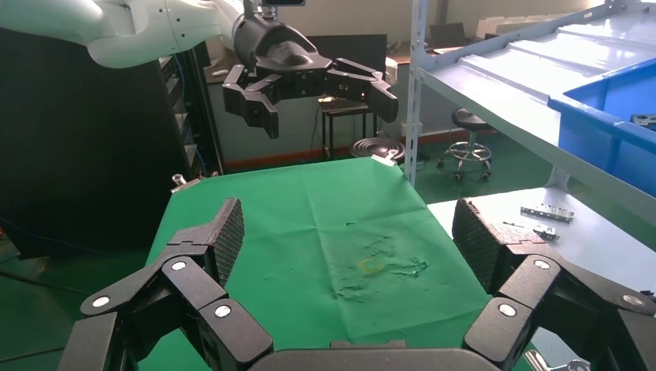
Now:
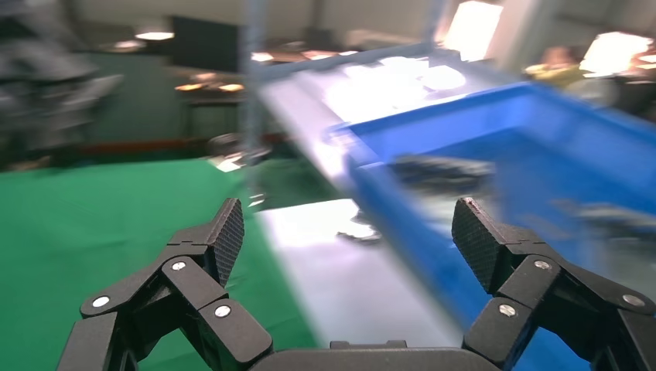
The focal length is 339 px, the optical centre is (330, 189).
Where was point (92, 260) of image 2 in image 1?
[293, 242]
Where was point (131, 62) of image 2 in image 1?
hidden
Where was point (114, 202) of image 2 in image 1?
[298, 195]
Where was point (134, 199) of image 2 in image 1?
[314, 192]
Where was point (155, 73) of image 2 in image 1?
hidden
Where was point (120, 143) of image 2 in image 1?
[272, 155]
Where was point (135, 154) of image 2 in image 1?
[284, 164]
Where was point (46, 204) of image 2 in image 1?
[249, 197]
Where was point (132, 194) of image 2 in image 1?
[311, 188]
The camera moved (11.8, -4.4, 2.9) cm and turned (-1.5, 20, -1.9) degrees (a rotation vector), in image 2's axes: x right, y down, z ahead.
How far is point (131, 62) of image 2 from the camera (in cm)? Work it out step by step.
Same point in image 1: hidden, so can't triangulate
Estimated depth ≈ 198.6 cm
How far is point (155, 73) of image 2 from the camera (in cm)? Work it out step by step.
Same point in image 1: hidden, so can't triangulate
Estimated depth ≈ 206.2 cm
